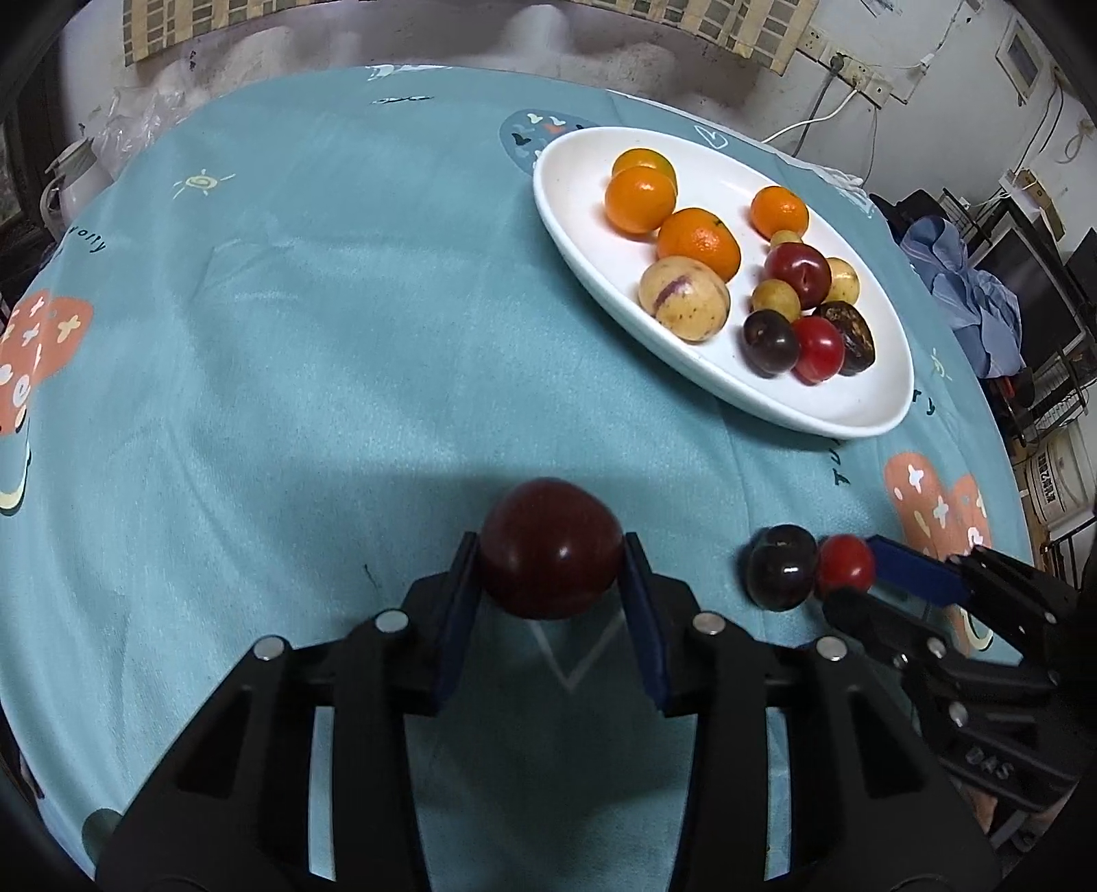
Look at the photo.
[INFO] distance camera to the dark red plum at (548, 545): 9.9 cm
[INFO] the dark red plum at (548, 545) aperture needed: 3.8 cm
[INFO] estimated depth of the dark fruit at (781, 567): 12.3 cm
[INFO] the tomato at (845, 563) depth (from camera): 12.8 cm
